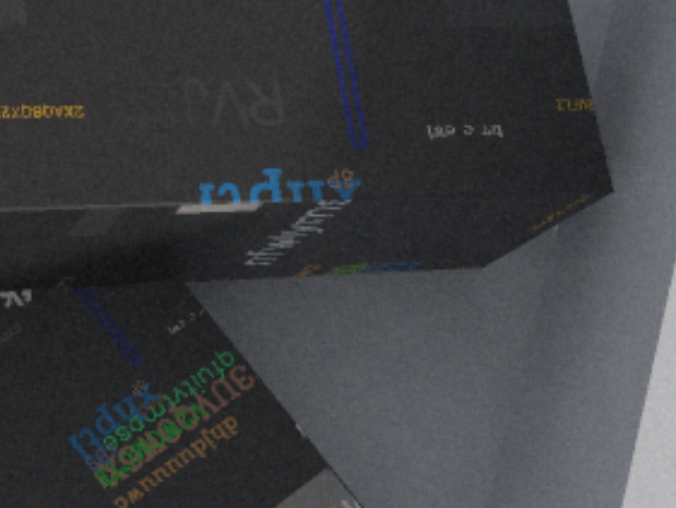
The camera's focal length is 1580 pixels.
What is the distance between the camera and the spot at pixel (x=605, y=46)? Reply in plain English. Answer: The spot at pixel (x=605, y=46) sits 64.1 centimetres from the camera.
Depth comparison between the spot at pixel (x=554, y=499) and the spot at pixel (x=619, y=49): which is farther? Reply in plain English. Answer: Comparing the spot at pixel (x=554, y=499) with the spot at pixel (x=619, y=49), the object at greater depth is the spot at pixel (x=619, y=49).
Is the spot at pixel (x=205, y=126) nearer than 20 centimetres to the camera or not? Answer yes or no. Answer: no
